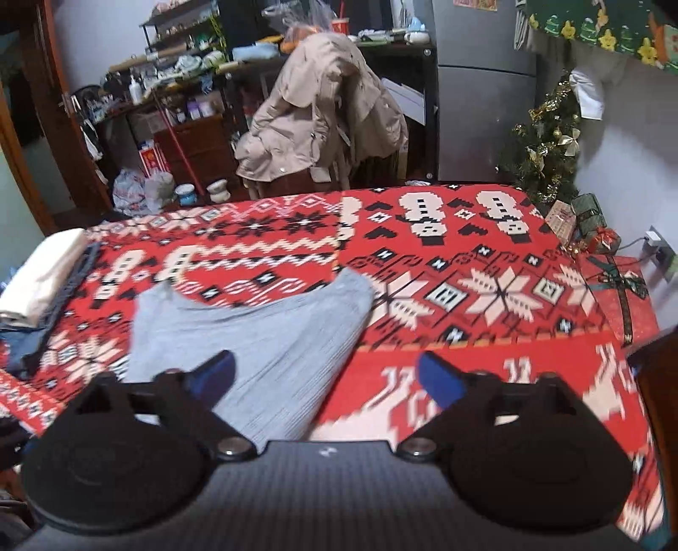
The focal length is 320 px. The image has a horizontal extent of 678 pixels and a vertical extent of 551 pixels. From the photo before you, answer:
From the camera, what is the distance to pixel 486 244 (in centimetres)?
37.3

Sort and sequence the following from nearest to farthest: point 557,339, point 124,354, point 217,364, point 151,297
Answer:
point 217,364, point 557,339, point 124,354, point 151,297

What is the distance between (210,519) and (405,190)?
52.6 cm

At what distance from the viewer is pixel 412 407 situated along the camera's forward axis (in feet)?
0.78

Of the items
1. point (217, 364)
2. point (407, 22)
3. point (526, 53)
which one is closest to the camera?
point (217, 364)

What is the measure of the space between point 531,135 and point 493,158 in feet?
1.02

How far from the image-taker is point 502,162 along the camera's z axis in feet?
4.27

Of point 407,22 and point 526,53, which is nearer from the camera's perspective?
point 526,53

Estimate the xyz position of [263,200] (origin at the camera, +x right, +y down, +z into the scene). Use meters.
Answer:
(-0.115, -0.141, 0.552)

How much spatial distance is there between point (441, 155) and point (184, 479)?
1606mm

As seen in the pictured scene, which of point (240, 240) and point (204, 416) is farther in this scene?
point (240, 240)

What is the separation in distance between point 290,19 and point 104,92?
149.4 centimetres

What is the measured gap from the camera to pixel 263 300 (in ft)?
1.18

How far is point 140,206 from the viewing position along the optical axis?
1843mm

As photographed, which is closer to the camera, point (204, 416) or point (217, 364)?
point (204, 416)

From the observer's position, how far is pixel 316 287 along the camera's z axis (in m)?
0.37

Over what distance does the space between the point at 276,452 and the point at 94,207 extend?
8.854 ft

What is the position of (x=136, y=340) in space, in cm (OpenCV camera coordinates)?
(-22.3, 7.3, 31.5)

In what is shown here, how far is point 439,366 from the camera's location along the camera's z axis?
112mm

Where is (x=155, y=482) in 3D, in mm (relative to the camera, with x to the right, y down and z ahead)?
(-30, 36, 40)

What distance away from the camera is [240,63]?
120.2 centimetres

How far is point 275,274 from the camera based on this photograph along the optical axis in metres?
0.39

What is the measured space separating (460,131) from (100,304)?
1525 millimetres
